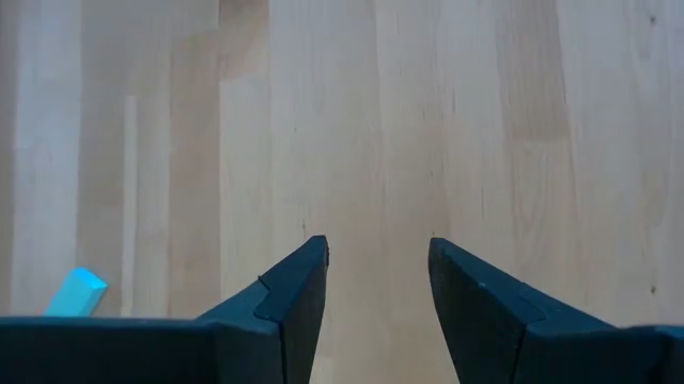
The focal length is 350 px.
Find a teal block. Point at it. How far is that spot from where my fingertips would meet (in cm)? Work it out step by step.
Where the fingertips would meet: at (377, 256), depth ≈ 11.0 cm
Teal block: at (77, 298), depth ≈ 29.5 cm
Ahead = object depth - fingertip depth = 29.5 - 11.0 = 18.5 cm
Right of the fingertips ≈ -24.1 cm
Down from the fingertips ≈ 6.9 cm
Total distance = √(ahead² + right² + down²) = √(18.5² + (-24.1)² + 6.9²) = 31.2 cm
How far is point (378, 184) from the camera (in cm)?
28.0
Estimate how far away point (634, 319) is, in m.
0.243
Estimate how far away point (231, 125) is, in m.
0.306
